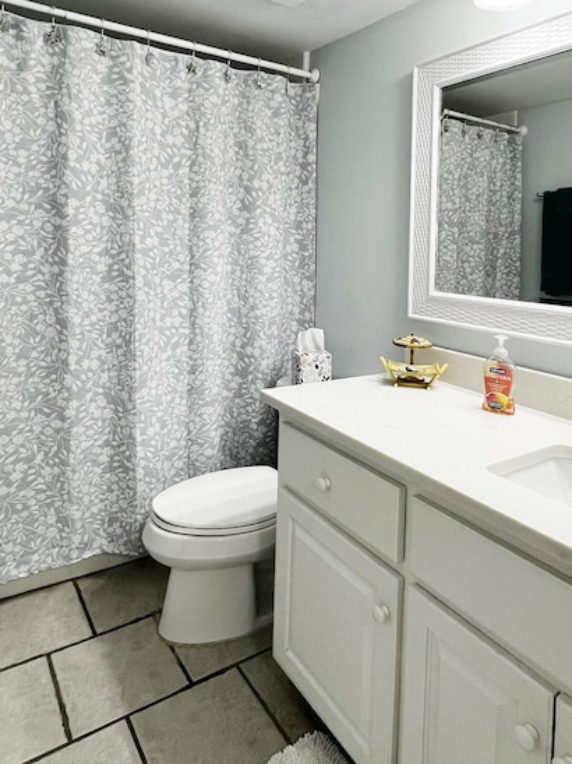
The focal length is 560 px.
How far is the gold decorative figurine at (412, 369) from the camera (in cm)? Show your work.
Edge pixels: (382, 366), (447, 366)
Real size ~ 19.8 cm
Size in pixels = 447 - 382 = 65 px
Distance from the camera = focal length * real size / size in pixels = 560 * 19.8 / 65 = 170.6 cm
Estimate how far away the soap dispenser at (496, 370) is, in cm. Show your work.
Edge pixels: (498, 335), (498, 414)
Real size ~ 20.7 cm
Size in pixels = 414 - 335 = 79 px
Distance from the camera = focal length * real size / size in pixels = 560 * 20.7 / 79 = 146.7 cm
